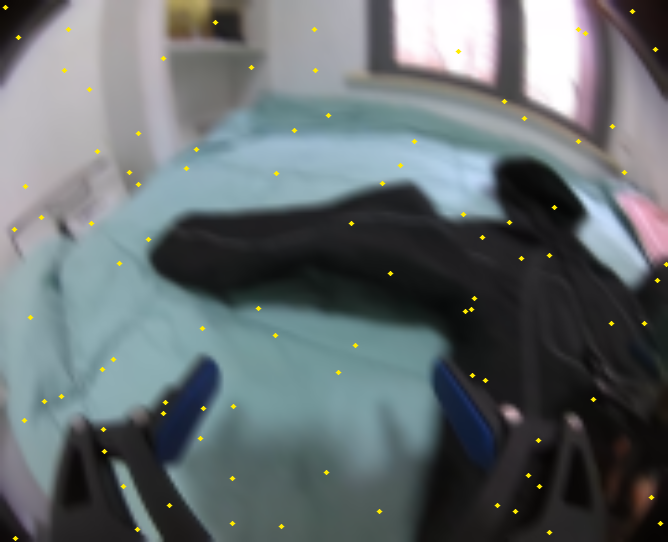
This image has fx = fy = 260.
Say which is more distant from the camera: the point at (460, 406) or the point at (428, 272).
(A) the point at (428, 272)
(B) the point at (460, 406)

A

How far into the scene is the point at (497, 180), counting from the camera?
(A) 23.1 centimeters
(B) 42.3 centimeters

B

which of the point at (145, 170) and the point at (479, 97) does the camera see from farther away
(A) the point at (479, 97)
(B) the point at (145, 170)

A

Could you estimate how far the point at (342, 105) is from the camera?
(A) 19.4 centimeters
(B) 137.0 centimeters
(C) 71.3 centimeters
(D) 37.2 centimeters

C

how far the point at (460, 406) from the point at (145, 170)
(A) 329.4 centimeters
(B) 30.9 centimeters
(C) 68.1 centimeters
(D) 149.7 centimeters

C

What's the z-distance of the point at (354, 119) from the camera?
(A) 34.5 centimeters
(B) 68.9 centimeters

B

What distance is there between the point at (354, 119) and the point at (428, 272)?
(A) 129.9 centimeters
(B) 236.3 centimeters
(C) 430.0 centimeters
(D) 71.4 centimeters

D

